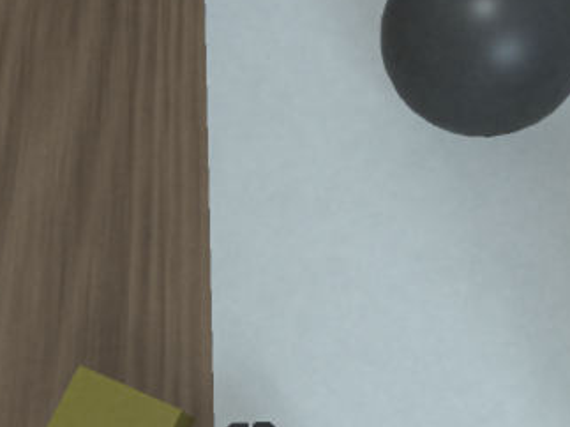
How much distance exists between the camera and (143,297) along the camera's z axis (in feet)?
0.829

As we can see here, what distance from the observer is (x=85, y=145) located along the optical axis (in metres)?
0.282

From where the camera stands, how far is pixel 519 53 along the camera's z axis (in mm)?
206

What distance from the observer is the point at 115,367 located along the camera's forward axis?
0.801 ft

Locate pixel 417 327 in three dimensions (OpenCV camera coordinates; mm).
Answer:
(42, 36, 236)

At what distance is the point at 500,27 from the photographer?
204mm

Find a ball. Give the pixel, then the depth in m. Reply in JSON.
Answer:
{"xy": [487, 30], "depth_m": 0.205}

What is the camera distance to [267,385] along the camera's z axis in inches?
9.25

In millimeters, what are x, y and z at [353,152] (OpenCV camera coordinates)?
(25, -22, 264)

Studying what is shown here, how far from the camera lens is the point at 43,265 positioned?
26.3 centimetres

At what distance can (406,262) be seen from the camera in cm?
24.5
